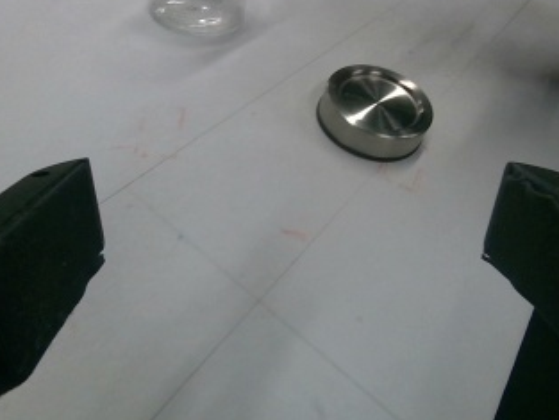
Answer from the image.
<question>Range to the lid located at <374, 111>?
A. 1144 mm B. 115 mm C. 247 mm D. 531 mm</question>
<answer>C. 247 mm</answer>
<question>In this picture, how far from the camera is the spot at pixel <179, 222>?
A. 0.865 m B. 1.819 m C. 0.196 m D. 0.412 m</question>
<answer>C. 0.196 m</answer>
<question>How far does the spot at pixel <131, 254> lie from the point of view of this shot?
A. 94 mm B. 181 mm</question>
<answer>B. 181 mm</answer>
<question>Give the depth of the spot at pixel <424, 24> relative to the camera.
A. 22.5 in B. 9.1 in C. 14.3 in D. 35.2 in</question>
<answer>C. 14.3 in</answer>
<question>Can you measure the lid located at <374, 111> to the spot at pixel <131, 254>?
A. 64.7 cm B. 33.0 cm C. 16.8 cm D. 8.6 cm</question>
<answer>C. 16.8 cm</answer>
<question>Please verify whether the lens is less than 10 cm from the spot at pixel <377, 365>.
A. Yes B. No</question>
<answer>B. No</answer>
